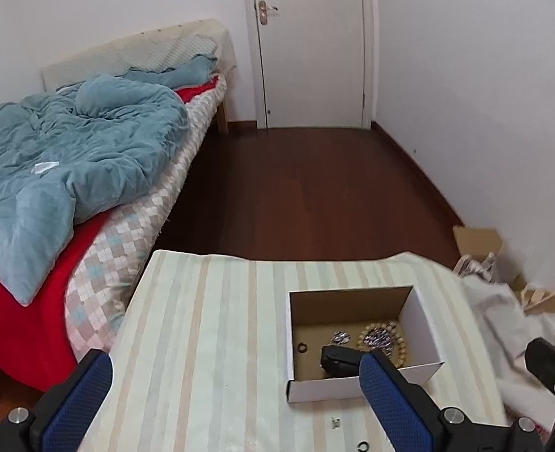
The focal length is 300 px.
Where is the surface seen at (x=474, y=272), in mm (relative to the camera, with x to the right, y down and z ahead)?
(634, 122, 808)

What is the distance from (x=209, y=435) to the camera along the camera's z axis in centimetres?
27.9

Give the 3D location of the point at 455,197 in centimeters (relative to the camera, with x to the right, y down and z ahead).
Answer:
(88.0, -16.3, 129.7)

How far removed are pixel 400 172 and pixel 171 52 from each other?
176.4 centimetres

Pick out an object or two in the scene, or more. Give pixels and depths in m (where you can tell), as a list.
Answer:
- small silver ring (362, 446)
- black band (302, 348)
- wooden bead bracelet (399, 347)
- tiny silver earring (336, 422): 0.295 m
- open cardboard box (426, 323): 0.329 m
- blue quilt (45, 174)

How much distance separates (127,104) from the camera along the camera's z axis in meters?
1.108

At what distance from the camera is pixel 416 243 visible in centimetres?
124.5

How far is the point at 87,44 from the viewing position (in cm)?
174.5

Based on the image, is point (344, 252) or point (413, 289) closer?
point (413, 289)

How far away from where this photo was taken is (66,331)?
39.1 cm

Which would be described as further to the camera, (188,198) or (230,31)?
(230,31)

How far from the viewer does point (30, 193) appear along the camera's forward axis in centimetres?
41.9

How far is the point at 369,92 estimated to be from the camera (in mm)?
2203

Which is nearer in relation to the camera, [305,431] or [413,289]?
[305,431]

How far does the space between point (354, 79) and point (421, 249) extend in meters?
1.542

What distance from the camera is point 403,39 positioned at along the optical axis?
152.5 cm

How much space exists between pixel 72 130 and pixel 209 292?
1.014 meters

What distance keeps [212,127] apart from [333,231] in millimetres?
1543
